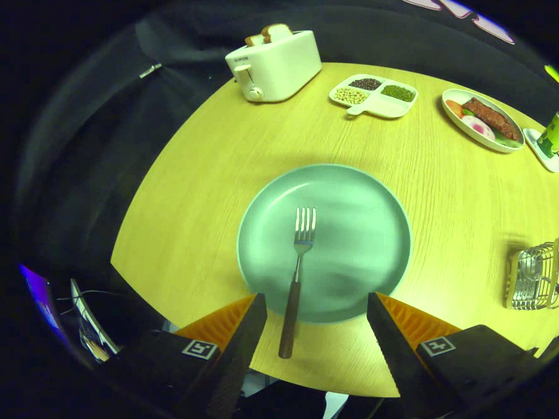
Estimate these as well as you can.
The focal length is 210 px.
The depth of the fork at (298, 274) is twenty-two centimetres.
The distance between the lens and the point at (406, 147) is twenty-six centimetres.
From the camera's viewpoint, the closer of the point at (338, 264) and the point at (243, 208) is the point at (338, 264).
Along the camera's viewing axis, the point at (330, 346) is eighteen centimetres out.
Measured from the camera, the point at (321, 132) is thirty-two centimetres away.
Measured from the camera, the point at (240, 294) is twenty-four centimetres away.
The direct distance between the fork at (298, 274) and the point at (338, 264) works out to five centimetres.
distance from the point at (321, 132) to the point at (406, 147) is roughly fourteen centimetres
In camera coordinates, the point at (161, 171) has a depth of forty-two centimetres.
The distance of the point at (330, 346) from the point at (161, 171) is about fifty centimetres.
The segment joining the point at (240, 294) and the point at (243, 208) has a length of fourteen centimetres.
